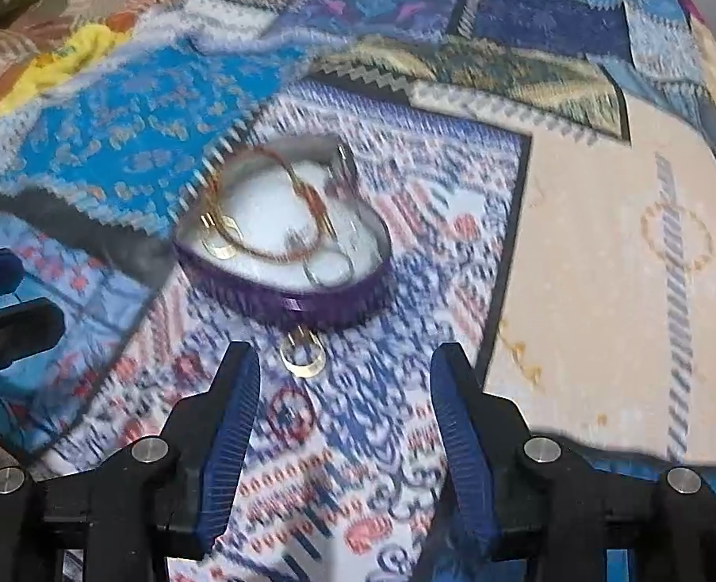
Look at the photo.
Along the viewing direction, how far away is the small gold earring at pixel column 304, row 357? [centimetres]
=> 21.3 cm, roughly.
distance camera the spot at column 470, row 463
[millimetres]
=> 88 mm from the camera.
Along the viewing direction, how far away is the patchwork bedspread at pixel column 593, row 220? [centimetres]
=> Estimated at 25.9 cm.
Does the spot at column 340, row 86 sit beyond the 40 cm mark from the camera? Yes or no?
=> No.
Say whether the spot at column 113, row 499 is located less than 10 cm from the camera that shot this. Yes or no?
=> Yes.
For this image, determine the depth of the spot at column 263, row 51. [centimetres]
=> 41.9 cm from the camera.
